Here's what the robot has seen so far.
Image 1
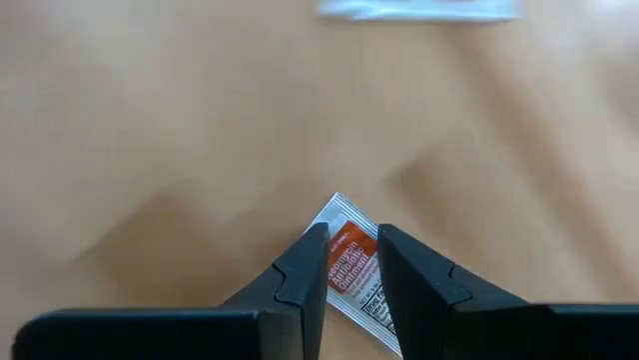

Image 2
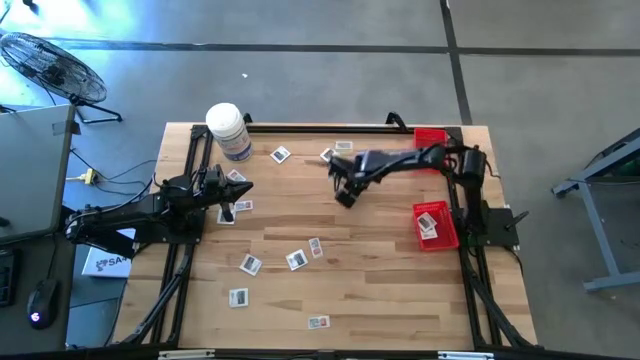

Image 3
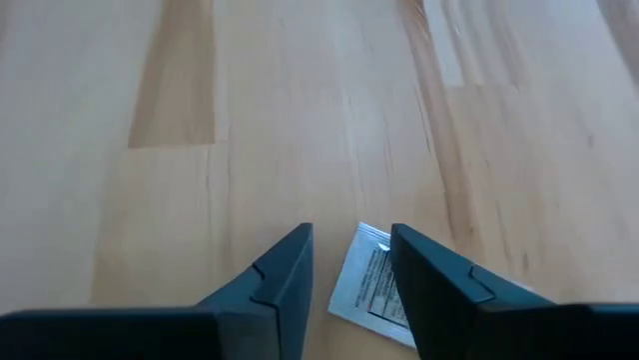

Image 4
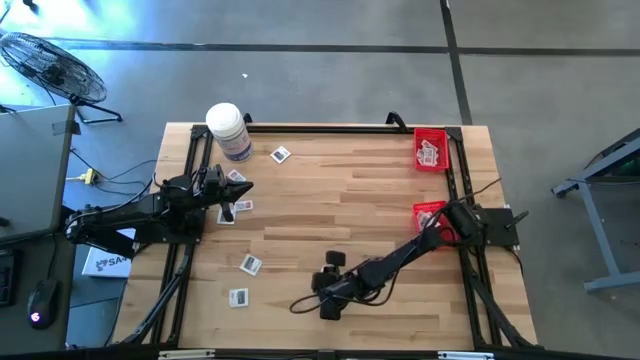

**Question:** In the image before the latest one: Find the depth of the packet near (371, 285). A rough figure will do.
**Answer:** Its depth is about 10 centimetres.

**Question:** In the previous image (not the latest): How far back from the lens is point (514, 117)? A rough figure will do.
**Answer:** Close to 13 centimetres.

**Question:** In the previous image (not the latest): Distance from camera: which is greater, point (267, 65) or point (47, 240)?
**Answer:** I'd go with point (267, 65).

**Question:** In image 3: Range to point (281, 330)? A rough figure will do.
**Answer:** 6 centimetres or so.

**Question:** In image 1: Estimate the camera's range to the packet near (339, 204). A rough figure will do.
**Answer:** I'd estimate 9 centimetres.

